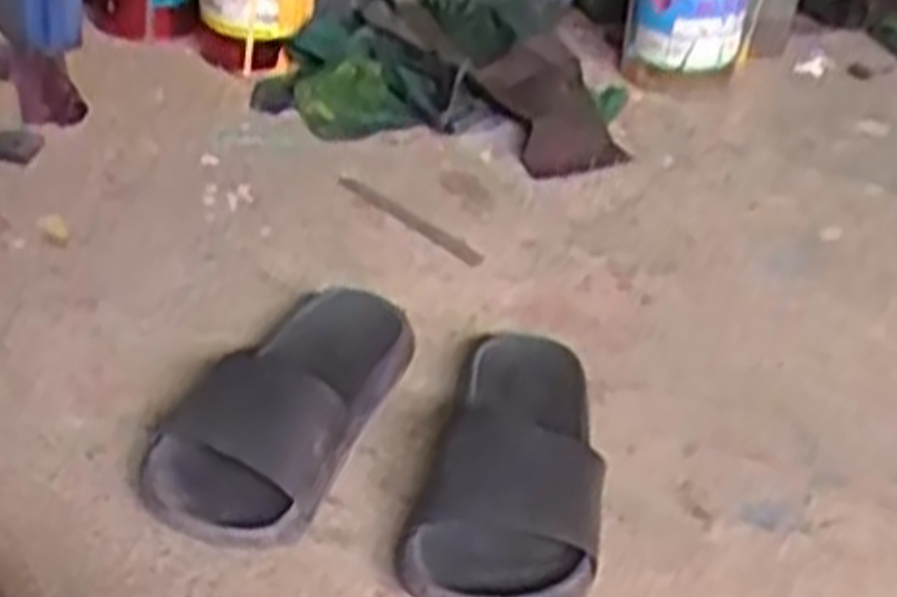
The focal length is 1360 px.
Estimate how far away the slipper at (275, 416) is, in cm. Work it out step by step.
Edges: (353, 288), (197, 537)
Real size across the line of sight ≈ 19.6 cm
Size in pixels = √((353 - 197)² + (537 - 288)²) = 294 px
Depth = focal length · real size / size in pixels = 1360 · 19.6 / 294 = 90.7 cm
